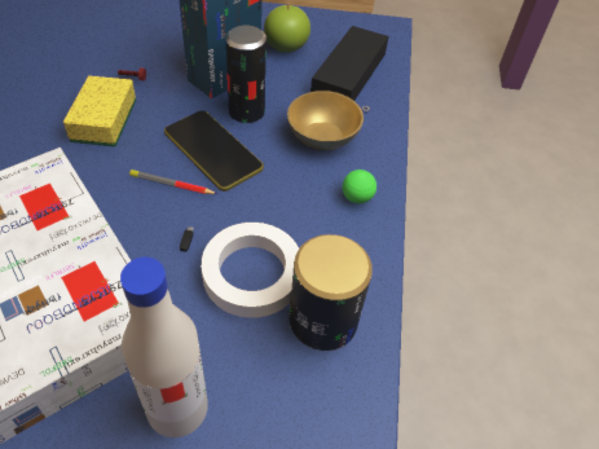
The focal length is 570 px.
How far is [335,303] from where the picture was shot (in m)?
0.533

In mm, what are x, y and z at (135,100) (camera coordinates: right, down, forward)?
(-245, -185, 836)

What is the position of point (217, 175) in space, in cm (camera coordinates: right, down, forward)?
(-10.7, -6.5, 74.7)

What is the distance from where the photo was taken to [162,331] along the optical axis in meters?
0.419

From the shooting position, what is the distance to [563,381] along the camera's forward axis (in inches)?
53.48

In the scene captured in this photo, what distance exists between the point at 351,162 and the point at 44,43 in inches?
21.98

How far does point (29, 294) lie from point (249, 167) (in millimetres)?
317

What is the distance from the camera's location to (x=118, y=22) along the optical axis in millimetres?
969

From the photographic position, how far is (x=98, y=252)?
0.603 meters

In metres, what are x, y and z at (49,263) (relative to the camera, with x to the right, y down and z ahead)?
(-0.262, 0.041, 0.591)

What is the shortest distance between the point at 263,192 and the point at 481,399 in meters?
0.841

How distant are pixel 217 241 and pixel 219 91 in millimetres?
295

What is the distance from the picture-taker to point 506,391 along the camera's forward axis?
1.333 m

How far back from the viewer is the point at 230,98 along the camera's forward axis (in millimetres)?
796

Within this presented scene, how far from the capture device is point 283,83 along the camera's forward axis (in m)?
0.887

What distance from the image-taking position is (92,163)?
2.487 ft
